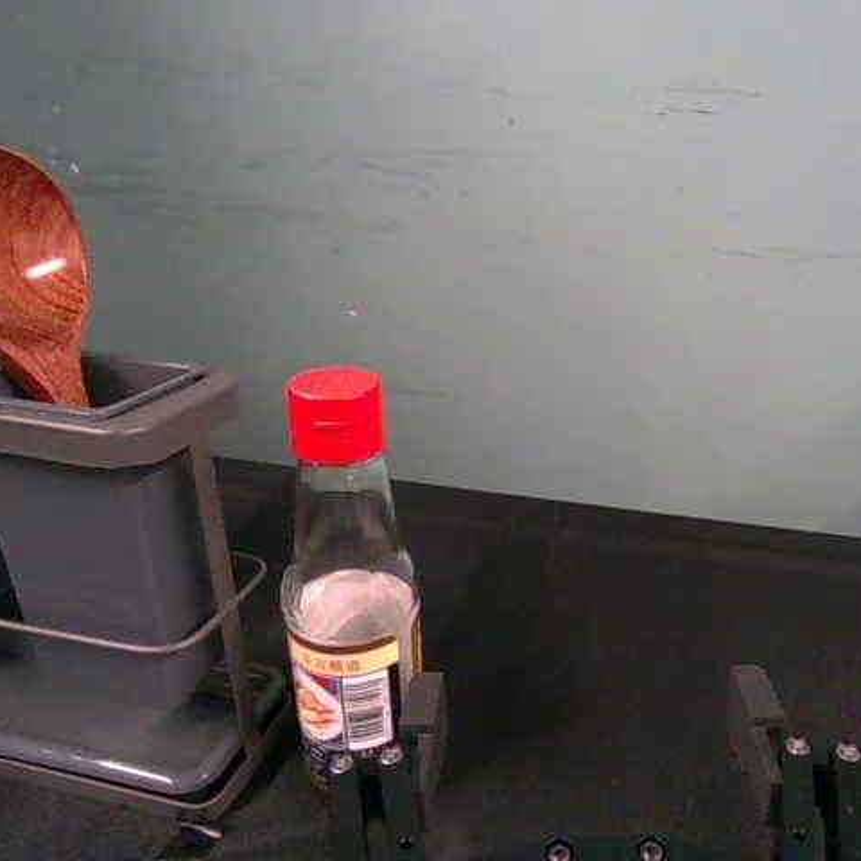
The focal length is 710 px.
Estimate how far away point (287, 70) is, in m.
0.73
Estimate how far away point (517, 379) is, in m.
0.83
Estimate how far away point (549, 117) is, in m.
0.71
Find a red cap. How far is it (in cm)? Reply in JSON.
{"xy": [334, 402], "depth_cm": 20.9}
